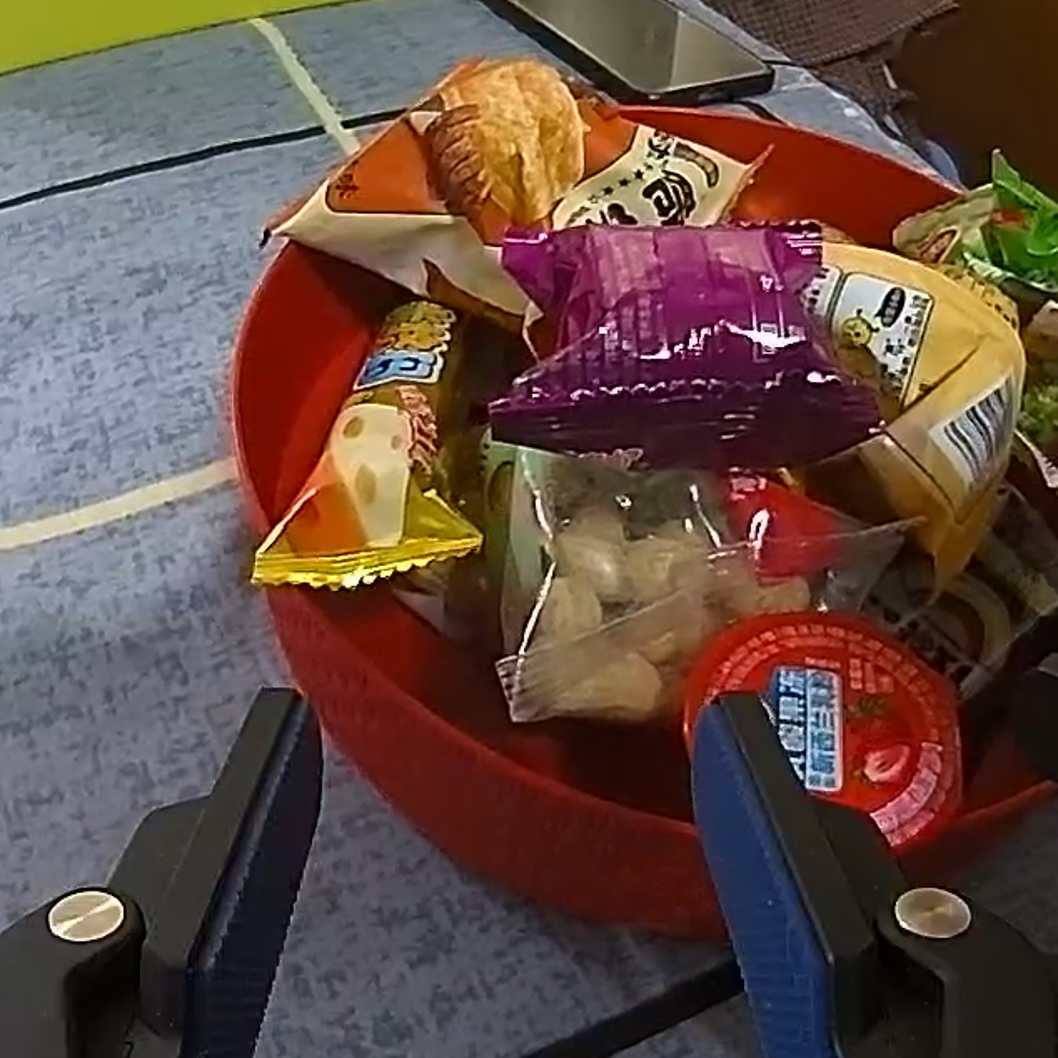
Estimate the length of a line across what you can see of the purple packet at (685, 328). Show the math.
Real size: about 4.0 cm
Opposite edges: (685, 227), (685, 466)
Size in the image = 466 - 227 = 239 px
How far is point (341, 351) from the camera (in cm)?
24.5
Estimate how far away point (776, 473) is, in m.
0.174
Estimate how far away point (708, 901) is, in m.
0.157
